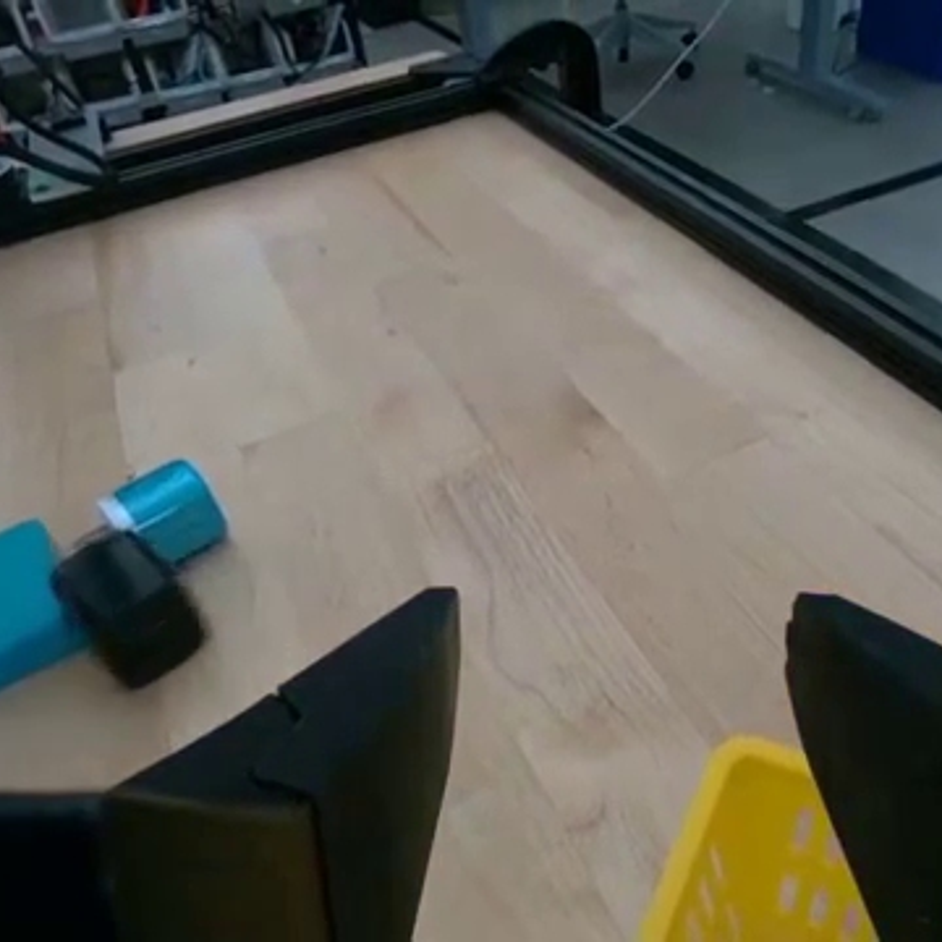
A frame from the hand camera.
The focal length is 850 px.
Prompt: Camera's-eye view: which sideways move, left or right, would risk hitting the black charger?
Response: Left

Prompt: Of the left or right border of the picture, which does the black charger sit nearer to?
Response: Left

